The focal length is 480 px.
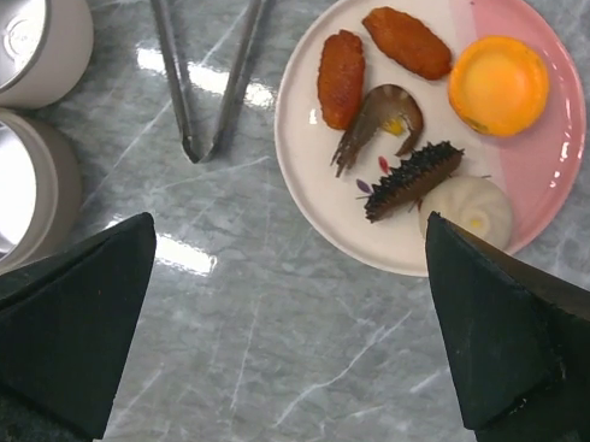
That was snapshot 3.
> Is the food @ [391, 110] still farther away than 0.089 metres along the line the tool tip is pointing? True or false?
True.
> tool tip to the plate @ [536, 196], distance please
About 0.236 metres.
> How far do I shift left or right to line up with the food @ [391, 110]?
Right: 0.064 metres.
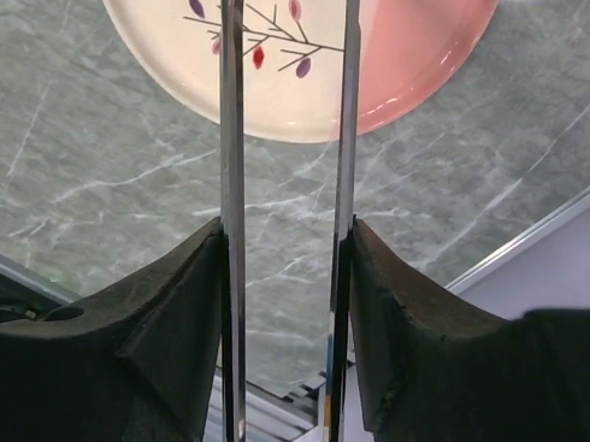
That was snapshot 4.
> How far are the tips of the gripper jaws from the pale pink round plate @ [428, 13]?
About 0.160 metres.
